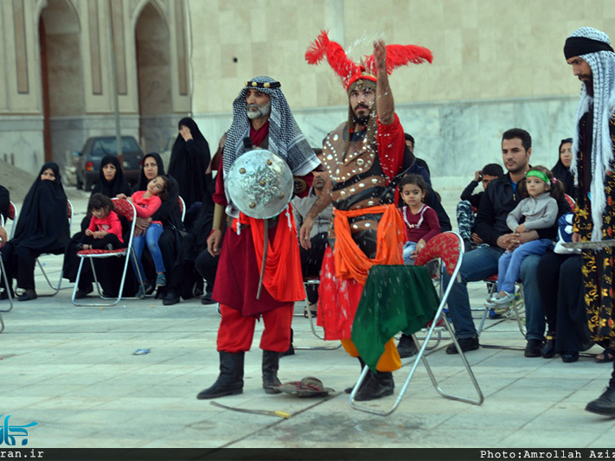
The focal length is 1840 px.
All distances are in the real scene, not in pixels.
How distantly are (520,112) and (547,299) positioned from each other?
1623 centimetres

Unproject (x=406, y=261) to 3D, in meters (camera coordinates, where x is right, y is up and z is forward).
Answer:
(0.68, -0.21, 12.57)

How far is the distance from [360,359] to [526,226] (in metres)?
2.54

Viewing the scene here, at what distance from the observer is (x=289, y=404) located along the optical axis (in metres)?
9.44

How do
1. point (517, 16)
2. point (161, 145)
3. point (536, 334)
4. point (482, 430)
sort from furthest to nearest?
point (161, 145) > point (517, 16) > point (536, 334) > point (482, 430)

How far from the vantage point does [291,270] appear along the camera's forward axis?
983 centimetres

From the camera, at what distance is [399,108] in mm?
27867

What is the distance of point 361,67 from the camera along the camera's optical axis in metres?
9.84

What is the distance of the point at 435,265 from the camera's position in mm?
9887

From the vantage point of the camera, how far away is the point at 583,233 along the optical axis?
29.9 feet

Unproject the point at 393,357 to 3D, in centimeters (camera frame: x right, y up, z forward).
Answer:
(44, -65, 937)

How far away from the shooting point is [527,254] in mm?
11661

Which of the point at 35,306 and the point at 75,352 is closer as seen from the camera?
the point at 75,352

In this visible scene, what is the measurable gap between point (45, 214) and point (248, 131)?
8.24 meters

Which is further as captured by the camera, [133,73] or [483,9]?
[133,73]

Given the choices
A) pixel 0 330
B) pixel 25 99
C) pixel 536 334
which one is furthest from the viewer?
pixel 25 99

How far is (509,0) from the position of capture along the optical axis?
26703mm

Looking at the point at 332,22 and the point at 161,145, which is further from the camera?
the point at 161,145

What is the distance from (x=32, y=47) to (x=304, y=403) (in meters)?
50.5

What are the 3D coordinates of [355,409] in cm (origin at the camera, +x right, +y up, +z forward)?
(24, -88, 905)

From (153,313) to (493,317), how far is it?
3.08m

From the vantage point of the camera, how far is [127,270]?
1717 cm

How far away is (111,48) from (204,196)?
44320 mm
